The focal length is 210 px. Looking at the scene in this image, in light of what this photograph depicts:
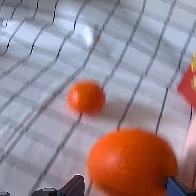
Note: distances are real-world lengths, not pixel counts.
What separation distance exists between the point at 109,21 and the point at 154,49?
0.292 feet

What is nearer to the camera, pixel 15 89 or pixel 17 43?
pixel 15 89

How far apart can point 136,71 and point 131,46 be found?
43 mm

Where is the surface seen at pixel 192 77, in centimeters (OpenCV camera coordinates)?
(15.0, -3.6, 32.0)

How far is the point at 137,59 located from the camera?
34.7 centimetres

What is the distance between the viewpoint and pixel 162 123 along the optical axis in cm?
29.0

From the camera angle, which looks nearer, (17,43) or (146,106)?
(146,106)

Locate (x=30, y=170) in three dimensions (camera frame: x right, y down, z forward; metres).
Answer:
(-0.071, 0.071, 0.203)

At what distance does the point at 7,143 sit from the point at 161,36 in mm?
305

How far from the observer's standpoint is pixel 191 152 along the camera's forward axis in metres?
0.224

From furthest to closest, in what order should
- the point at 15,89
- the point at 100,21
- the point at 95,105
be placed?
the point at 100,21
the point at 15,89
the point at 95,105

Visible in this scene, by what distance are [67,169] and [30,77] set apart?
0.165 m

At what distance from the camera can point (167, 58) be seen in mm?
351

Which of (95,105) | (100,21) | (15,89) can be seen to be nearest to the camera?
(95,105)

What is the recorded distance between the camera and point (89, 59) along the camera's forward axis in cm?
34.9

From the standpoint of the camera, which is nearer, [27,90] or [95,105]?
[95,105]

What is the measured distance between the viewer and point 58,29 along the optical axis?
0.354 m

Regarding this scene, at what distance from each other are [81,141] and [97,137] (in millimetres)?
20

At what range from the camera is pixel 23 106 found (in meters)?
0.269

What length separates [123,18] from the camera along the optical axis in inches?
14.14

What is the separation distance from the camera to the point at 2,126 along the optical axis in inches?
9.41

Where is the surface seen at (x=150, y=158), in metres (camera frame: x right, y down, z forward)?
(0.033, 0.038, 0.128)

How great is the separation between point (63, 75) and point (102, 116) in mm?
102
